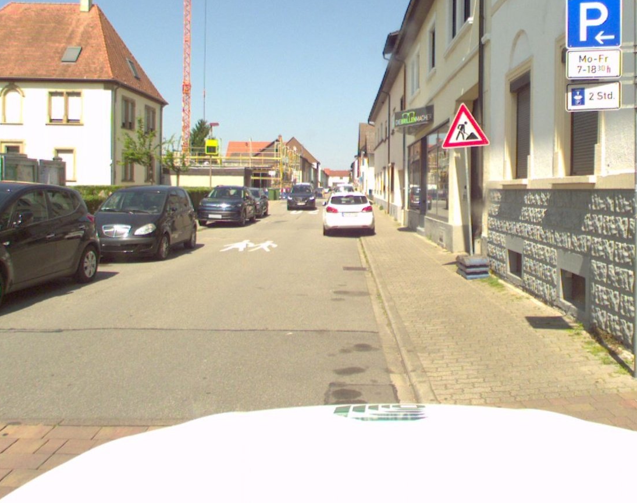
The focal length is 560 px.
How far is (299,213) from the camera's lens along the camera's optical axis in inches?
1356

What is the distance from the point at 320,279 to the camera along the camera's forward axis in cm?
999

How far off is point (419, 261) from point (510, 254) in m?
3.34

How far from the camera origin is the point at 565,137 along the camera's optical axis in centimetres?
652

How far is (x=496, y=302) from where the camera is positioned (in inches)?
289

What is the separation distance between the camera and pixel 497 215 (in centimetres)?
925

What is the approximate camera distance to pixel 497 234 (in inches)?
364

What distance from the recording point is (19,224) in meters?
7.66

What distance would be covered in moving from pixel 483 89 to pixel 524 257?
365 centimetres

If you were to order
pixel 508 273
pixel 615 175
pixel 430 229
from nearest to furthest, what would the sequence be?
pixel 615 175
pixel 508 273
pixel 430 229

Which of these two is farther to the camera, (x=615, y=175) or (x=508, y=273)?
(x=508, y=273)

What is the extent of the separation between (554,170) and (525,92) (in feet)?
6.61

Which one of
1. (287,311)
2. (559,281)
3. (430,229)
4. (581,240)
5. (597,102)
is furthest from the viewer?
(430,229)

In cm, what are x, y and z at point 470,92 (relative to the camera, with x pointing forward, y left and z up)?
(1160, -330, 336)

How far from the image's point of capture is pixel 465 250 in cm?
1317

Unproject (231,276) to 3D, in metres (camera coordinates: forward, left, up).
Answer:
(10.25, 1.49, -0.40)

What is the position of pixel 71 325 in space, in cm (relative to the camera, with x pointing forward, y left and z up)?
(665, 268, -78)

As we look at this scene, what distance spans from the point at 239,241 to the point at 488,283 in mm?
9950

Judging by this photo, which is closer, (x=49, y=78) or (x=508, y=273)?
(x=508, y=273)

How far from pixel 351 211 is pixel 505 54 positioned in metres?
10.4

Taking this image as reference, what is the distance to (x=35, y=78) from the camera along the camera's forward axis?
114ft

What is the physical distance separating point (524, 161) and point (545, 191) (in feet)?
4.85
